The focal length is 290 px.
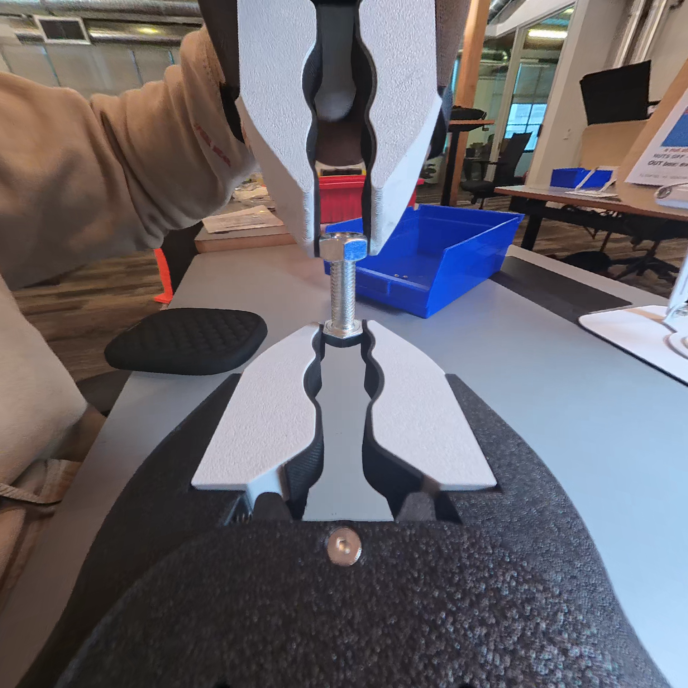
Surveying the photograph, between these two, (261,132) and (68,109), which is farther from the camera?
(68,109)

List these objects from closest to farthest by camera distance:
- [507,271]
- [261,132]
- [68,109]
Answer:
[261,132], [68,109], [507,271]

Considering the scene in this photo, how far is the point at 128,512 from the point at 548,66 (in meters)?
6.56

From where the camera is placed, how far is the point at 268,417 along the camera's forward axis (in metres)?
0.08

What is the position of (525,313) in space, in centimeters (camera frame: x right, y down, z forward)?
(26.3, -4.4, 41.7)

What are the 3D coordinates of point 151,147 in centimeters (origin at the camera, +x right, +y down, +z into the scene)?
(-15.7, -15.9, 23.4)

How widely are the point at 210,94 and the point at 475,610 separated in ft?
0.90

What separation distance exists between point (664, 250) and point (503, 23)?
14.217 feet

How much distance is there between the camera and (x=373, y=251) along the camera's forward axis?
10.6 cm

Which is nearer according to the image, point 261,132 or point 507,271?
point 261,132

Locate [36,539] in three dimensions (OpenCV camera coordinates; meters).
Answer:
(-0.201, 0.128, 0.189)

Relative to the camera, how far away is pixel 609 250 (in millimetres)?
2848

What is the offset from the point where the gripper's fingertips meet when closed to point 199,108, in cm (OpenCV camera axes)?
(-9.9, -15.5, 5.5)

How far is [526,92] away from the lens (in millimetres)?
4541

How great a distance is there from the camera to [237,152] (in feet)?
0.72

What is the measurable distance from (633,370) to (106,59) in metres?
7.53

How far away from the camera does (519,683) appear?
3.7 centimetres

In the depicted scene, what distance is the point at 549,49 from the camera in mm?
4101

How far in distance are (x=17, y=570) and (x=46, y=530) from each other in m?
0.02

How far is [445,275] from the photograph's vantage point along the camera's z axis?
37.7 cm

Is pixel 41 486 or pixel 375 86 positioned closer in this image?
pixel 375 86

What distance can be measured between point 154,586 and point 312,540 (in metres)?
0.03

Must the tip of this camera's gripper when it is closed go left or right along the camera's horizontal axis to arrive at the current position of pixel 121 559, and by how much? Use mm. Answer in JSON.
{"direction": "left", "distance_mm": 39}

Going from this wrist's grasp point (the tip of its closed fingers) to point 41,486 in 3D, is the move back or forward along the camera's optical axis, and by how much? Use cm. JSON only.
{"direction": "forward", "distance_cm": 6.6}

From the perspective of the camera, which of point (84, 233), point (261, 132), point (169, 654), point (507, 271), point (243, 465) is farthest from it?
point (507, 271)

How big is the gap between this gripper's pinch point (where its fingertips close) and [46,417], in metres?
0.23

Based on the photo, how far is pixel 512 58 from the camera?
14.393 ft
